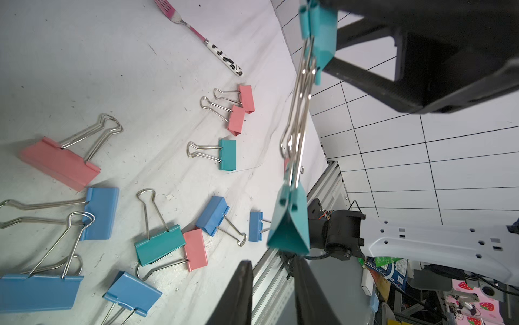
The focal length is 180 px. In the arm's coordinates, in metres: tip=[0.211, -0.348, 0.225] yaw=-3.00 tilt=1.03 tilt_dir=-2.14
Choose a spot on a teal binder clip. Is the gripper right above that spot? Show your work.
Teal binder clip: at (152, 248)
Where the gripper would land: (153, 235)
Gap right in the picture ≈ 0.000 m
Gap up in the picture ≈ -0.014 m
Picture right, in the arm's axes = (cos(yaw), sin(yaw)) = (cos(-3.00), sin(-3.00)) = (-0.990, -0.141)
Picture up, in the arm's axes = (-sin(yaw), cos(yaw)) = (0.141, -0.990)
Move = gap right * picture right + gap up * picture up = 0.000 * (-0.990, -0.141) + (-0.014) * (0.141, -0.990) = (-0.002, 0.014) m
New position = tip + move = (0.211, -0.348) + (-0.002, 0.014) = (0.209, -0.334) m
Length of the move = sqrt((-0.002)^2 + 0.014^2) = 0.014 m
Lined up (within 0.02 m)? 0.014 < 0.02, so yes
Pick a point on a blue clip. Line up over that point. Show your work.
Blue clip: at (101, 198)
Where the gripper would land: (153, 235)
Gap right in the picture ≈ -0.054 m
Gap up in the picture ≈ 0.039 m
Picture right, in the arm's axes = (cos(yaw), sin(yaw)) = (cos(-3.00), sin(-3.00)) = (-0.990, -0.141)
Picture up, in the arm's axes = (-sin(yaw), cos(yaw)) = (0.141, -0.990)
Move = gap right * picture right + gap up * picture up = -0.054 * (-0.990, -0.141) + 0.039 * (0.141, -0.990) = (0.059, -0.031) m
New position = tip + move = (0.211, -0.348) + (0.059, -0.031) = (0.270, -0.379) m
Length of the move = sqrt(0.059^2 + (-0.031)^2) = 0.067 m
Already lined up (within 0.02 m)? 0.067 >= 0.02, so no
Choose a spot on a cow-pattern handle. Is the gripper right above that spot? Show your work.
Cow-pattern handle: at (211, 46)
Where the gripper would land: (153, 235)
Gap right in the picture ≈ 0.050 m
Gap up in the picture ≈ 0.288 m
Picture right, in the arm's axes = (cos(yaw), sin(yaw)) = (cos(-3.00), sin(-3.00)) = (-0.990, -0.141)
Picture up, in the arm's axes = (-sin(yaw), cos(yaw)) = (0.141, -0.990)
Move = gap right * picture right + gap up * picture up = 0.050 * (-0.990, -0.141) + 0.288 * (0.141, -0.990) = (-0.009, -0.292) m
New position = tip + move = (0.211, -0.348) + (-0.009, -0.292) = (0.202, -0.640) m
Length of the move = sqrt((-0.009)^2 + (-0.292)^2) = 0.292 m
Lined up (within 0.02 m)? 0.292 >= 0.02, so no
